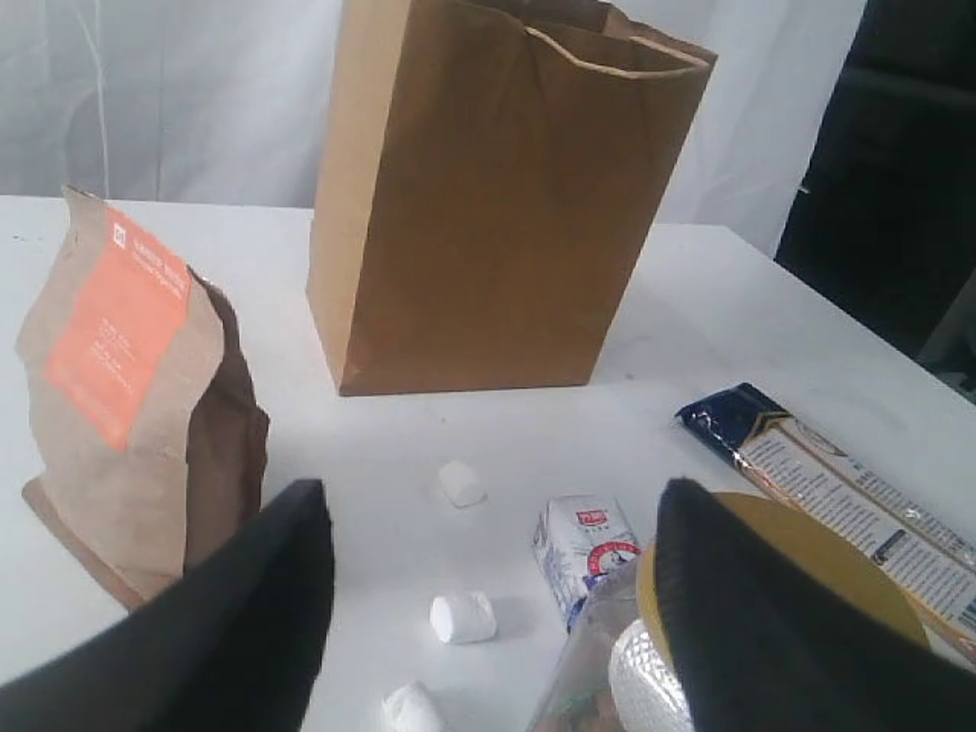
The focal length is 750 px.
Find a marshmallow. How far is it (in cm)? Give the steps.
Pixel: (462, 618)
Endpoints: (431, 623), (494, 615)
Size in the image = √((494 - 431)² + (623 - 615)²) = 64 px
Physical size ≈ 3.3 cm
Depth = focal length · physical size / size in the image = 750 · 3.3 / 64 = 38.7 cm
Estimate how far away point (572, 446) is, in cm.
55.4
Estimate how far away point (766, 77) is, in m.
1.009
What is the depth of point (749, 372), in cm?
71.4
